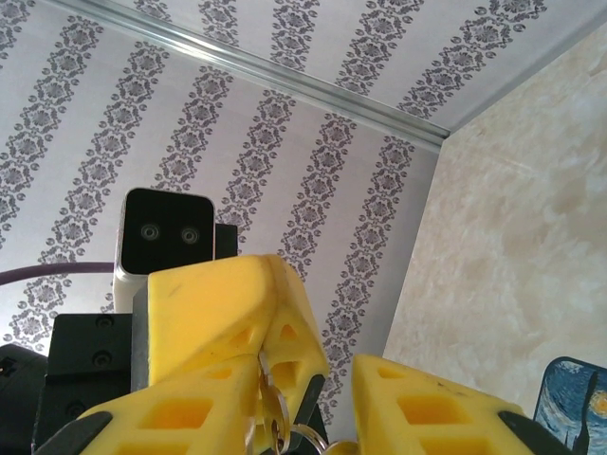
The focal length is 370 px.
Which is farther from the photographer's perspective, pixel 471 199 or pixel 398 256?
pixel 398 256

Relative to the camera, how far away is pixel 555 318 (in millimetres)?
322

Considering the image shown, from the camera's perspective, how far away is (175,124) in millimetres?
730

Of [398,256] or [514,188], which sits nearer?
[514,188]

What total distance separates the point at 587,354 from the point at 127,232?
0.330 m

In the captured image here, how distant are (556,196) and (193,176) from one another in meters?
0.590

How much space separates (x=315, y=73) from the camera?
0.731 metres

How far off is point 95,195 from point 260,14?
442 millimetres

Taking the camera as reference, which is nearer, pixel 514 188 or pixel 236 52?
pixel 514 188

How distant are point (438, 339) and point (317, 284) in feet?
0.919

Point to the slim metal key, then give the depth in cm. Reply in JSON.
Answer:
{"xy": [275, 422], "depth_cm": 10.7}

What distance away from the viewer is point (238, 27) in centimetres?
67.2

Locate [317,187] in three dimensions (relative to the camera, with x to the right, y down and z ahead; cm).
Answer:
(2.7, -8.9, 75.3)

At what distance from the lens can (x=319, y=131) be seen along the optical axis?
0.766 m

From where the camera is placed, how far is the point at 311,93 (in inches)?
29.78

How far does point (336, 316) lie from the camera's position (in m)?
0.726

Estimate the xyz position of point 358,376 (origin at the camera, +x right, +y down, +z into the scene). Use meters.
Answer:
(0.012, 0.033, 0.084)

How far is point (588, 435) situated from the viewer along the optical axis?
18.4cm
